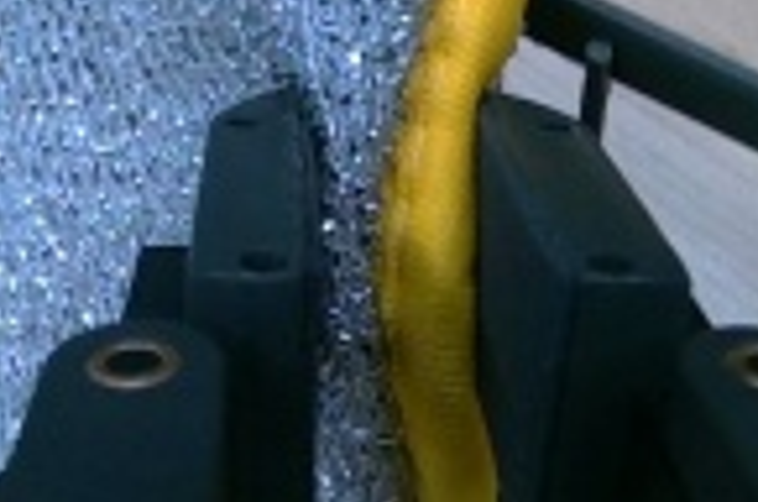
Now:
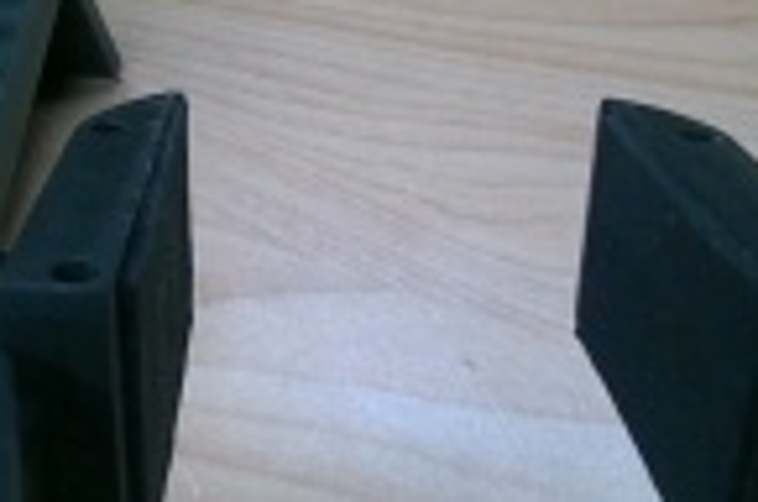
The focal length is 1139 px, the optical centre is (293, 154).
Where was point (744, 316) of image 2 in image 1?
on the gripper
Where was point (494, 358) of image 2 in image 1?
out of view
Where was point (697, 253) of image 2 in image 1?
on the gripper
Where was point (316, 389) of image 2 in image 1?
out of view
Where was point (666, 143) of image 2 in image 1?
on the gripper
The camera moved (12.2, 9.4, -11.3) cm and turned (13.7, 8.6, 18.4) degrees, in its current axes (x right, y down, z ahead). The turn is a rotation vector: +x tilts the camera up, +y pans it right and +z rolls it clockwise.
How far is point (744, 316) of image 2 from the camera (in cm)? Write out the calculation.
Match in image 1: it moves with the camera, so can't triangulate
Depth: about 7.8 cm
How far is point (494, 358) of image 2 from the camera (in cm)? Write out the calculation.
Match in image 1: out of view, so can't triangulate
Depth: about 21.8 cm
